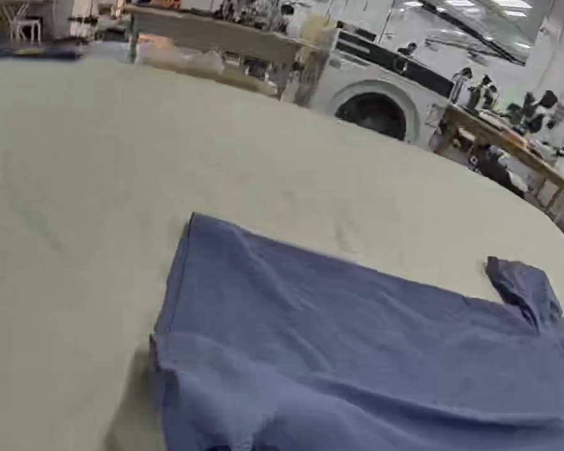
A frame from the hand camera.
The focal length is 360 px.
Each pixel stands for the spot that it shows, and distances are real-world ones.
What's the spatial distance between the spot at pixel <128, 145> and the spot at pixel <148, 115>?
0.146 metres

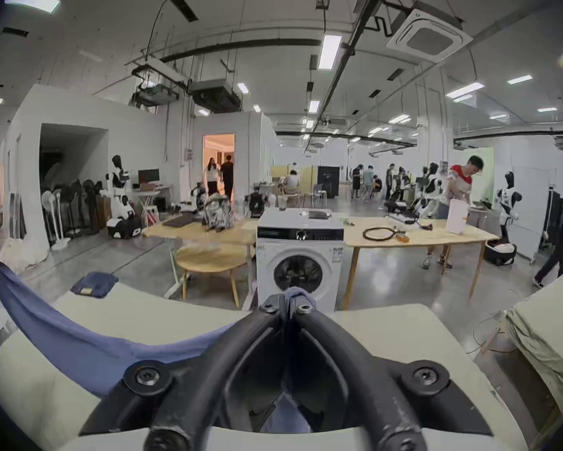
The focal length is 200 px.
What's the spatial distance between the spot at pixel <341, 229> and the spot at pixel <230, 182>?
5.573 metres

